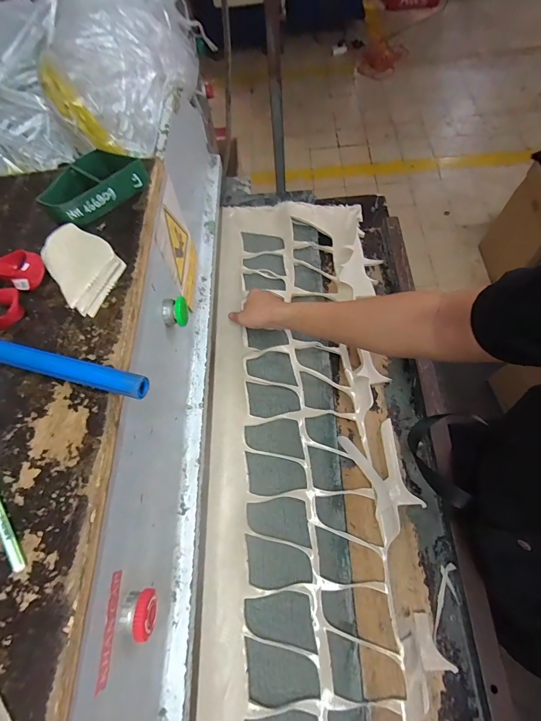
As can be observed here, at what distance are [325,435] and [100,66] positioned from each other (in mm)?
600

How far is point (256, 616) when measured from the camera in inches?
19.36

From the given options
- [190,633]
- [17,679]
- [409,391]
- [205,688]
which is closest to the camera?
[17,679]

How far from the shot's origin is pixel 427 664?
45.5 centimetres

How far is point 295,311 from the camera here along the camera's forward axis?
0.531 m

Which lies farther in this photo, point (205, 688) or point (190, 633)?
point (205, 688)

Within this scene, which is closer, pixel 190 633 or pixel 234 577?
pixel 190 633

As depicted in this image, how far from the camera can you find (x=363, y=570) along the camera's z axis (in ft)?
1.672

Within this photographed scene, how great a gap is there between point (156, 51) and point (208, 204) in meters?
0.240

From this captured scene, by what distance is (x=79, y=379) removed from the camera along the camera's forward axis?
290 mm

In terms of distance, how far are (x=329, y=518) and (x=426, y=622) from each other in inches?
7.02

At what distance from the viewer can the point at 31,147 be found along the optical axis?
1.830ft

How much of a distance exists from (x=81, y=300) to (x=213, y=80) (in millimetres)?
2687

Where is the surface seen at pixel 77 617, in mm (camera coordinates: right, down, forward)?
(-133, 177, 239)

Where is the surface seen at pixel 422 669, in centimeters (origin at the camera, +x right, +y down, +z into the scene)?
(19.9, 40.5, 45.3)

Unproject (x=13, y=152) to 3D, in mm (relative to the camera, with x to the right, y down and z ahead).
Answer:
(-412, -334, 555)

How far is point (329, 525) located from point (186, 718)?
274mm

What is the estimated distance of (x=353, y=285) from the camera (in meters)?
0.683

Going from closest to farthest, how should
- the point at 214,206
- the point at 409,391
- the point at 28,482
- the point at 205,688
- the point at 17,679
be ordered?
the point at 17,679 → the point at 28,482 → the point at 205,688 → the point at 409,391 → the point at 214,206

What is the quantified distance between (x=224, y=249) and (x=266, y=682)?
0.762 m

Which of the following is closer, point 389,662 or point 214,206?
point 389,662

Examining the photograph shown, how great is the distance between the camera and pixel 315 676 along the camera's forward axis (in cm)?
46.0

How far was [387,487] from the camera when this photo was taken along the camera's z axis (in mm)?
545
